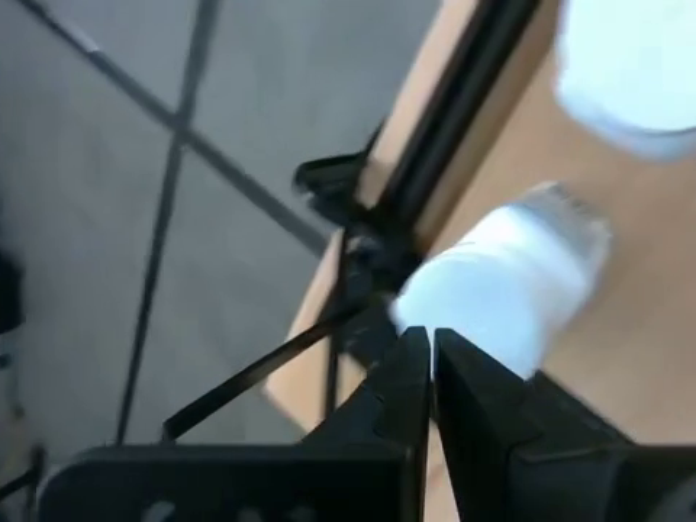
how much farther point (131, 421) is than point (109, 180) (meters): 0.5
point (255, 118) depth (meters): 1.3
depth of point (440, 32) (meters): 0.2
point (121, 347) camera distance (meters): 2.2
